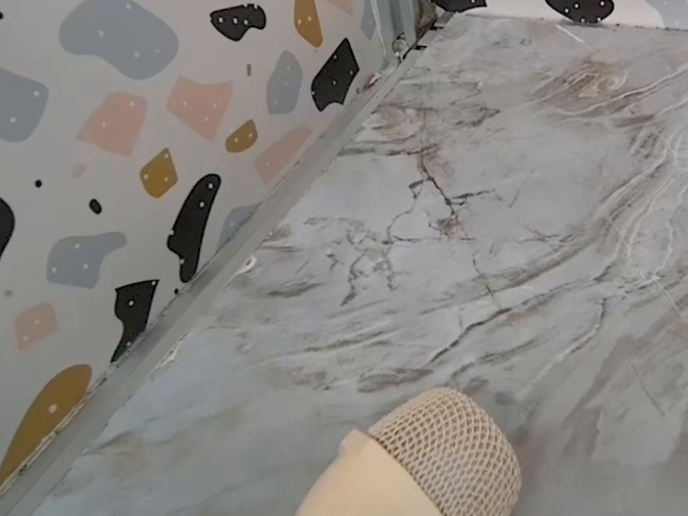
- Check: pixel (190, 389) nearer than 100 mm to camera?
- no
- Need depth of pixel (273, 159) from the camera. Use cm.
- 44.8 cm
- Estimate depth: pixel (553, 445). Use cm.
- 22.9 cm
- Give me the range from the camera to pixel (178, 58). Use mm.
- 376 mm
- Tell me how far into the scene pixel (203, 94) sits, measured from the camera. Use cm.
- 39.4 cm
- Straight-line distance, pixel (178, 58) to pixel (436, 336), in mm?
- 197 mm
